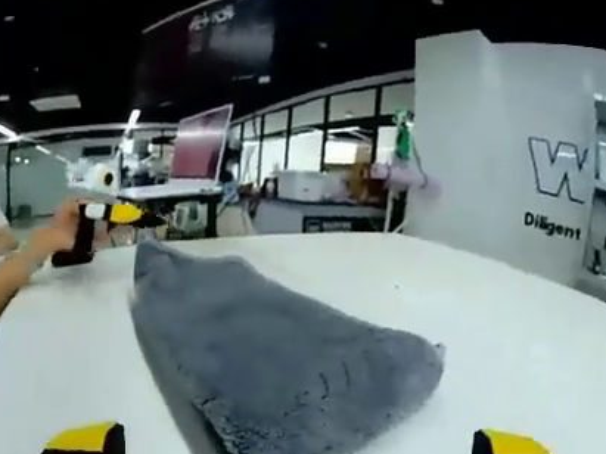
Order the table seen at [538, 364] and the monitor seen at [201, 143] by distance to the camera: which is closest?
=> the table
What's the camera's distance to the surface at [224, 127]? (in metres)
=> roughly 0.833 metres
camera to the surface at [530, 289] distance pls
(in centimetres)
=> roughly 58.4 centimetres
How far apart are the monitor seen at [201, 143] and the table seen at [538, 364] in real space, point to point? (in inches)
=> roughly 38.2 inches
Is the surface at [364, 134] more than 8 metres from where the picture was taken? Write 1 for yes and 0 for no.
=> 0
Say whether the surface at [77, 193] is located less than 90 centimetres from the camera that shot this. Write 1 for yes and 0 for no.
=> 1
